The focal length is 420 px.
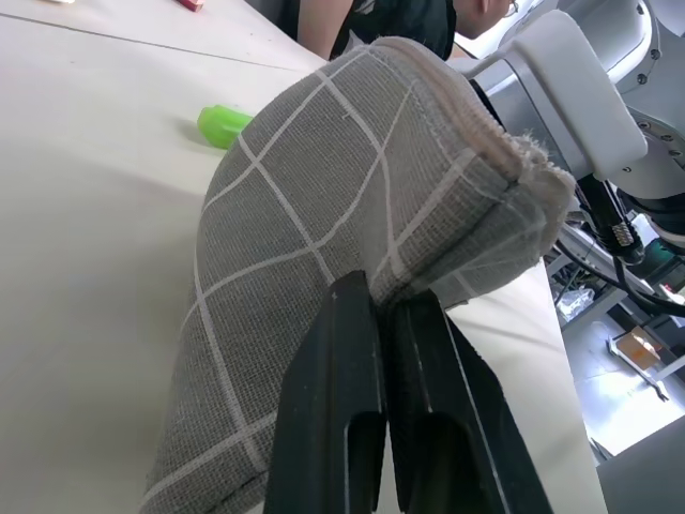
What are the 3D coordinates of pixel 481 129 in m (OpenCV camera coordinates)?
(0.022, -0.020, 0.065)

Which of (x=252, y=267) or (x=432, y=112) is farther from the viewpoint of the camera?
(x=252, y=267)

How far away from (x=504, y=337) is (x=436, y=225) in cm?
24.8

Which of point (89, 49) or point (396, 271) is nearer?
point (396, 271)

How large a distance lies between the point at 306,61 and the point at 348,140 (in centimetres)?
56.2

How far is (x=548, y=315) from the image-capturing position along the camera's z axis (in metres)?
0.374

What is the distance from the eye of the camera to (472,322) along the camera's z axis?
27.5 centimetres

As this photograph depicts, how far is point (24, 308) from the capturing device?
117 millimetres

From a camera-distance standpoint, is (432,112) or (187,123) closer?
(432,112)

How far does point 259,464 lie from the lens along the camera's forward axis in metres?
0.080

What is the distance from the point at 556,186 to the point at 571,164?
0.058 m

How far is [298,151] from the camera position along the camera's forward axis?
0.126m

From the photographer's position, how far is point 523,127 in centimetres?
10.7

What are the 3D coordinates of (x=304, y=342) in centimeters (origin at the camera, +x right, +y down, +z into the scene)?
(-0.6, 1.3, 6.7)

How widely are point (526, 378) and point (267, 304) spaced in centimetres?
21.6

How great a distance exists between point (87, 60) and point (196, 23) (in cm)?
19.7

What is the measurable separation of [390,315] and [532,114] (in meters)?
0.070

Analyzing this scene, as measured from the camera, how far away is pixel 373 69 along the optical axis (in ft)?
0.376

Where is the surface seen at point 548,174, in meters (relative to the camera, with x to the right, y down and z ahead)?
(0.032, -0.013, 0.063)

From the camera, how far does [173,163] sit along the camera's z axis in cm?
21.1

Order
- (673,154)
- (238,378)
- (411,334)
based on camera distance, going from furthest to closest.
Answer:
1. (673,154)
2. (238,378)
3. (411,334)

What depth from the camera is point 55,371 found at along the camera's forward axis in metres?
0.106

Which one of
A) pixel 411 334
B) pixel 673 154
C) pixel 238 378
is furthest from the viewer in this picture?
pixel 673 154
